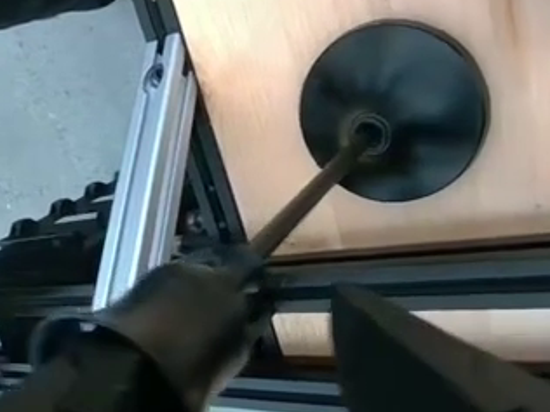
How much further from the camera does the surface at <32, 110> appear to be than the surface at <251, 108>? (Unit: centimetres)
99.2cm
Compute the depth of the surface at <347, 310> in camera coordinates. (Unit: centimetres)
9.9cm
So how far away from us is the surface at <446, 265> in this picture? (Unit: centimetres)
21.0cm
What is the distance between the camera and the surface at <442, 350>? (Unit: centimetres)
7.8cm
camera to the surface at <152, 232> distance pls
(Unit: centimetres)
22.3cm
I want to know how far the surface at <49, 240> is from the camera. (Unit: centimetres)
33.0cm
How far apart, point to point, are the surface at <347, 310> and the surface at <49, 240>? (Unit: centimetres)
27.6cm
